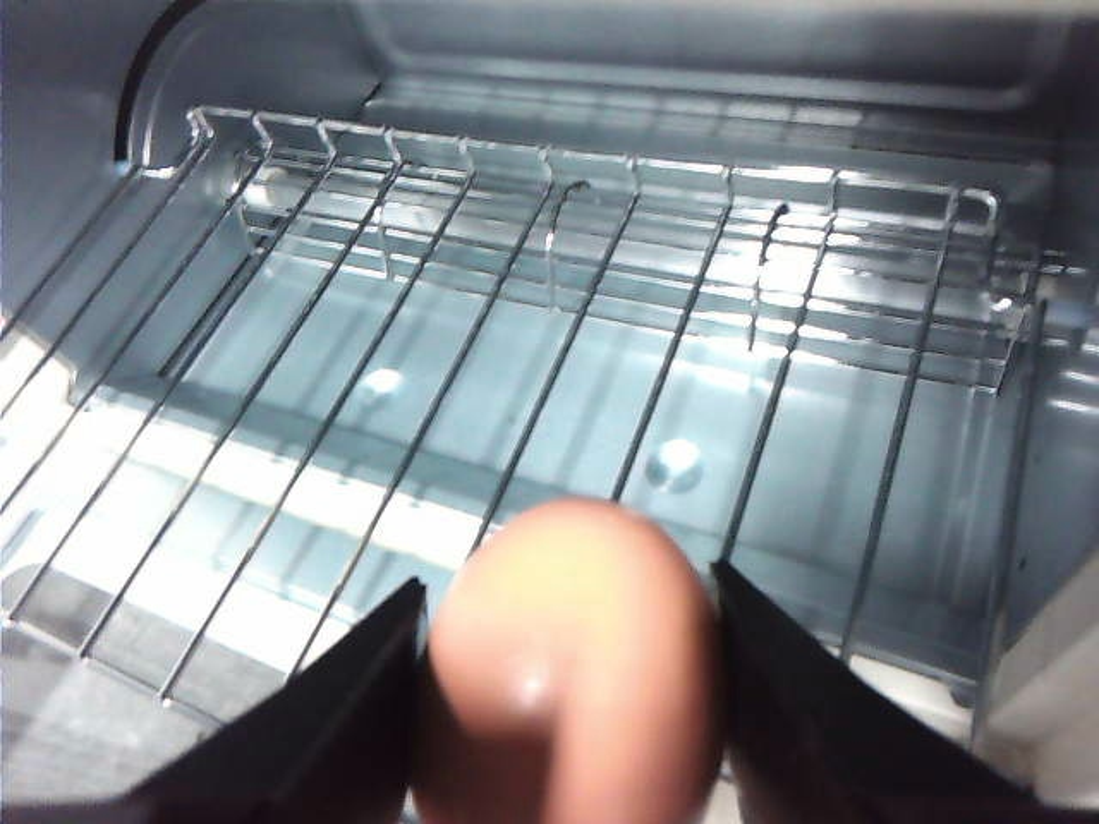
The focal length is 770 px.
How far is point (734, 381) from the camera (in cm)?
24.0
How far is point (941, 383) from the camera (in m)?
0.226
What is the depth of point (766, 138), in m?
0.296
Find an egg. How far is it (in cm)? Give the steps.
Location: (570, 677)
Edge pixels: (425, 660), (718, 660)
Apparent span = 718 - 425 = 293 px
Real span: about 3.8 cm
Depth = focal length * real span / apparent span = 770 * 3.8 / 293 = 10.0 cm
